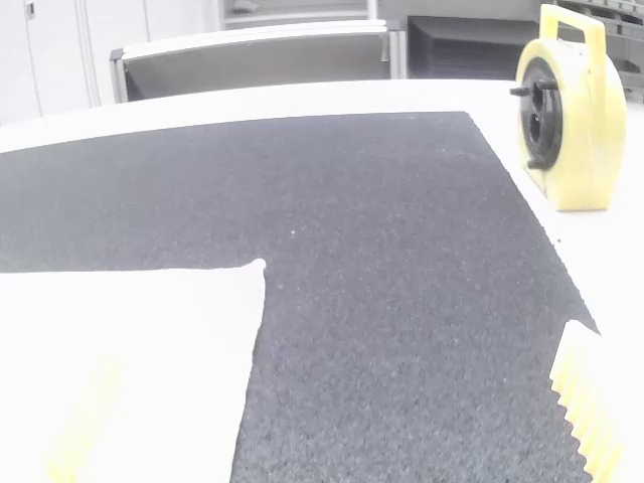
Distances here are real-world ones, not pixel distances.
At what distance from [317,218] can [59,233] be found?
300 millimetres

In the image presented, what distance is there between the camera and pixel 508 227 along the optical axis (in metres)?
0.53

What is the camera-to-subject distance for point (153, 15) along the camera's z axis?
3.44 metres

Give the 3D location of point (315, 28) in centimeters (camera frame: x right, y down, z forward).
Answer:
(-3.8, -60.8, 141.1)

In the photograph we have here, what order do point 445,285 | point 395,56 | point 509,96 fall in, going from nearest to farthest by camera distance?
point 445,285 → point 509,96 → point 395,56

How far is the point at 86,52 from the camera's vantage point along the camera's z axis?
3576 millimetres

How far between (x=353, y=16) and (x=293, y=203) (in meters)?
3.34

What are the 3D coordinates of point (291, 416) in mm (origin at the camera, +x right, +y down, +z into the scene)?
(-24, 104, 340)

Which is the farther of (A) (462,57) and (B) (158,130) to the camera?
(A) (462,57)

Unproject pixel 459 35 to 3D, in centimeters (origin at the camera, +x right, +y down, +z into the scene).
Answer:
(77.2, -128.4, 300.1)

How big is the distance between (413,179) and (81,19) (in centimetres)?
379.4

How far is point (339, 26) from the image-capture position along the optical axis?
141.2cm

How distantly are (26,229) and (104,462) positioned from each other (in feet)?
1.32

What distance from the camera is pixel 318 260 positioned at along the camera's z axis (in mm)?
498

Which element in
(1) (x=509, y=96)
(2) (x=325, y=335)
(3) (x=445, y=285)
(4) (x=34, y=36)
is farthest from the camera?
(4) (x=34, y=36)

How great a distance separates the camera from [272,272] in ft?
1.59

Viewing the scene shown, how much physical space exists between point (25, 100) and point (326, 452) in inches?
176.88

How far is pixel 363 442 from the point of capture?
12.53 inches

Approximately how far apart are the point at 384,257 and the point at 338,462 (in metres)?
0.23

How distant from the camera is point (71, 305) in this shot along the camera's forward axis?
0.45 metres

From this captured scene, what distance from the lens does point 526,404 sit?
33.2 centimetres

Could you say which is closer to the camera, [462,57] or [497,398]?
[497,398]
